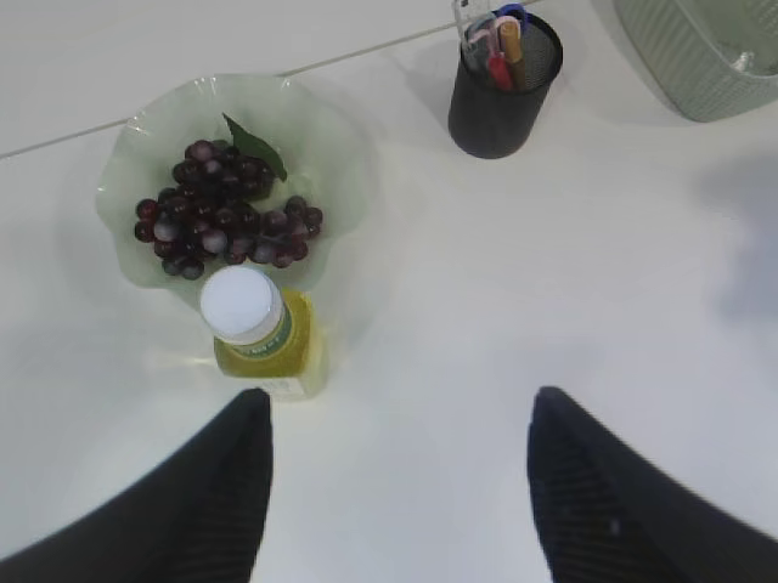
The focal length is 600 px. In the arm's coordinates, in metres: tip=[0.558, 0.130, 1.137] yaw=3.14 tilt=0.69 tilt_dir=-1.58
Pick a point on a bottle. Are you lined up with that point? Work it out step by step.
Bottle: at (269, 340)
Spot straight below the gripper: (389, 461)
Error right in the picture ≈ -0.067 m
Error up in the picture ≈ 0.061 m
Picture right, in the arm's axes = (cos(yaw), sin(yaw)) = (cos(3.14), sin(3.14)) = (-1.000, 0.002)
Picture up, in the arm's axes = (-sin(yaw), cos(yaw)) = (-0.002, -1.000)
Move = error right × picture right + error up × picture up = -0.067 × (-1.000, 0.002) + 0.061 × (-0.002, -1.000) = (0.067, -0.061) m
New position = tip + move = (0.558, 0.130) + (0.067, -0.061) = (0.625, 0.069) m
Length of the move = √(0.067² + (-0.061)²) = 0.091 m
Lined up (within 0.02 m)? 0.091 ≥ 0.02, so no
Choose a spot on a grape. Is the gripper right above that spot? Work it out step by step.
Grape: at (144, 227)
Spot straight below the gripper: (389, 461)
Error right in the picture ≈ -0.189 m
Error up in the picture ≈ 0.171 m
Picture right, in the arm's axes = (cos(yaw), sin(yaw)) = (cos(3.14), sin(3.14)) = (-1.000, 0.002)
Picture up, in the arm's axes = (-sin(yaw), cos(yaw)) = (-0.002, -1.000)
Move = error right × picture right + error up × picture up = -0.189 × (-1.000, 0.002) + 0.171 × (-0.002, -1.000) = (0.189, -0.171) m
New position = tip + move = (0.558, 0.130) + (0.189, -0.171) = (0.747, -0.041) m
Length of the move = √(0.189² + (-0.171)²) = 0.255 m
Lined up (within 0.02 m)? 0.255 ≥ 0.02, so no
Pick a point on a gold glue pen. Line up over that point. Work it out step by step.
Gold glue pen: at (508, 29)
Spot straight below the gripper: (389, 461)
Error right in the picture ≈ 0.087 m
Error up in the picture ≈ 0.304 m
Picture right, in the arm's axes = (cos(yaw), sin(yaw)) = (cos(3.14), sin(3.14)) = (-1.000, 0.002)
Picture up, in the arm's axes = (-sin(yaw), cos(yaw)) = (-0.002, -1.000)
Move = error right × picture right + error up × picture up = 0.087 × (-1.000, 0.002) + 0.304 × (-0.002, -1.000) = (-0.088, -0.304) m
New position = tip + move = (0.558, 0.130) + (-0.088, -0.304) = (0.470, -0.174) m
Length of the move = √((-0.088)² + (-0.304)²) = 0.316 m
Lined up before moving (within 0.02 m)? 0.316 ≥ 0.02, so no
